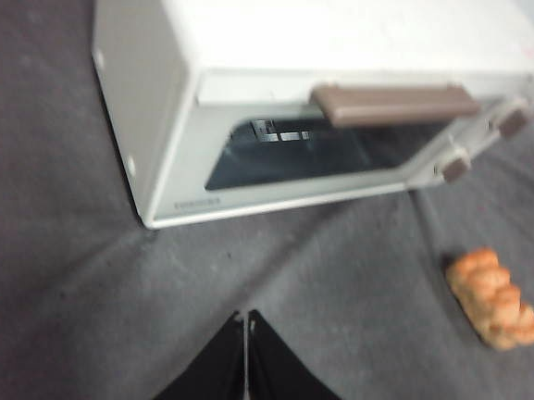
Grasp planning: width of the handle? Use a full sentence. A grasp on the handle requires a jaw opening of about 2.4 centimeters.
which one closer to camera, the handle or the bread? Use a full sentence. Checking the handle against the bread, the one with less depth is the handle.
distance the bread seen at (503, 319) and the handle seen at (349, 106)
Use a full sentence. The distance separating the bread seen at (503, 319) and the handle seen at (349, 106) is roughly 30.5 centimeters.
